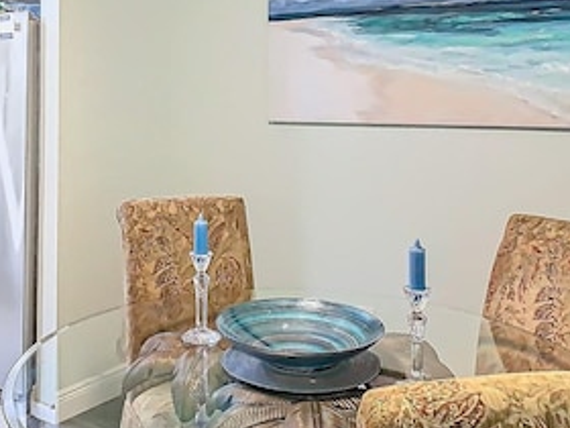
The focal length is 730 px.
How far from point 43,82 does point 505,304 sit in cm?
208

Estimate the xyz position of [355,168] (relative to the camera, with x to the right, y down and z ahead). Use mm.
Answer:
(303, -213, 3312)

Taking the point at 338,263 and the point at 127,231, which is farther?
the point at 338,263

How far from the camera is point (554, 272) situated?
235 centimetres

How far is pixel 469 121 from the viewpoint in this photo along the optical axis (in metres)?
3.03

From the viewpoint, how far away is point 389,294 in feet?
10.6

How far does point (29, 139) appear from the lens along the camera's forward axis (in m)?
3.18

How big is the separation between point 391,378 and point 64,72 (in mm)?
1999

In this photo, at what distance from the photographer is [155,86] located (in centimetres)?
364

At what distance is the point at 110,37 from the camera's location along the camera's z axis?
3.33 m

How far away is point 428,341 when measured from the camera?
7.67 ft

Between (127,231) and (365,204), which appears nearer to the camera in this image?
(127,231)

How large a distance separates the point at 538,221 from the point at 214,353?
1128 millimetres

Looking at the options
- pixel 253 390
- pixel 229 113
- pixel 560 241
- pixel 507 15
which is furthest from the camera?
pixel 229 113

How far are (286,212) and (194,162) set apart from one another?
1.91ft

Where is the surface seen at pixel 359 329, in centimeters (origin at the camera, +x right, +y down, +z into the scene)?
(19, 30, 204)

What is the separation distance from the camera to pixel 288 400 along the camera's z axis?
1727mm

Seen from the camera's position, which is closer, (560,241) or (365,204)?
(560,241)

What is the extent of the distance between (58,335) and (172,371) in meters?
0.57

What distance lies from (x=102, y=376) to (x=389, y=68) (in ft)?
5.95

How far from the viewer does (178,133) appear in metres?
3.78

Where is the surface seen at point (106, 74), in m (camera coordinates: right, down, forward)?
(-0.85, -0.66, 3.34)

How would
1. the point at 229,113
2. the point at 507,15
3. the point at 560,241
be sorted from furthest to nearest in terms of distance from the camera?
the point at 229,113
the point at 507,15
the point at 560,241
